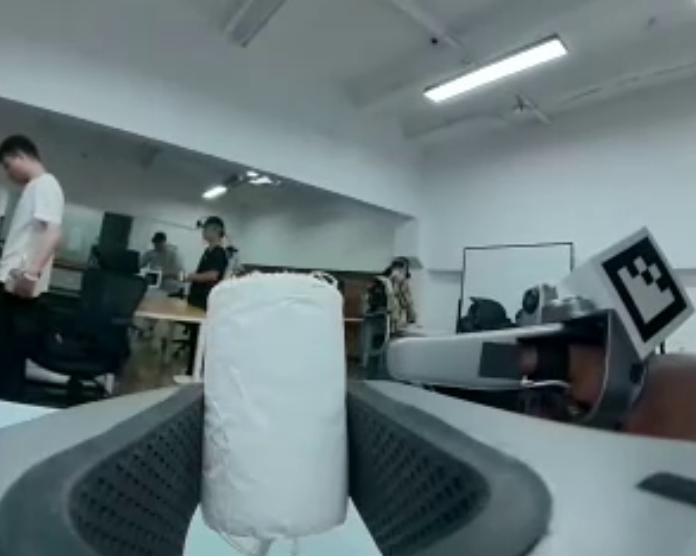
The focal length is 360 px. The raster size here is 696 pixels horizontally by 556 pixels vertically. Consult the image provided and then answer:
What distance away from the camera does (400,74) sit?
3370mm

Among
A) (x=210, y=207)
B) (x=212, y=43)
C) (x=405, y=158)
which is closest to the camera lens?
(x=212, y=43)

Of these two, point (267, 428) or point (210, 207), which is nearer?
point (267, 428)

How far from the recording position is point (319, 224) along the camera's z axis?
5.674 m

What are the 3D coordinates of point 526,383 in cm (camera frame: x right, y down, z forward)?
(10.0, 6.0, 19.9)

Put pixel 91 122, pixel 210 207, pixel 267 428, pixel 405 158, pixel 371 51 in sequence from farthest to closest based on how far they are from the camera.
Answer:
pixel 210 207
pixel 405 158
pixel 371 51
pixel 91 122
pixel 267 428

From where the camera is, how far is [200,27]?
8.588 ft

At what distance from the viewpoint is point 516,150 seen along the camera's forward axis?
12.493 feet

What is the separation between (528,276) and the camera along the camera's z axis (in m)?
3.550

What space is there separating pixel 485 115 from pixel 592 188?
1.322 metres

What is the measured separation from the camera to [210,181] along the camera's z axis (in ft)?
16.812

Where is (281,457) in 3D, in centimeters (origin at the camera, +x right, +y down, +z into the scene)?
(-1.5, 4.6, 8.8)

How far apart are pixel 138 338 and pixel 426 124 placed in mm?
4682

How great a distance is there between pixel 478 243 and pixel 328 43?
2731 millimetres

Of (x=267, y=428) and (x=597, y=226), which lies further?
(x=597, y=226)

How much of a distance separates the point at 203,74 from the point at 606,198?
13.116 feet

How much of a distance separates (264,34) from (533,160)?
10.232 feet

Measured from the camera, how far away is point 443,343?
20.8cm

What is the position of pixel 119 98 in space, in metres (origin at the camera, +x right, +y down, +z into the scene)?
(-1.840, -1.440, 2.292)

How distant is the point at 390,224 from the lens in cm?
504.6

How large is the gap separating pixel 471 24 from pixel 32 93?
380.3 cm

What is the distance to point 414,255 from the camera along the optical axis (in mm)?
4766

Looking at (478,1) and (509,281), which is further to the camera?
(509,281)
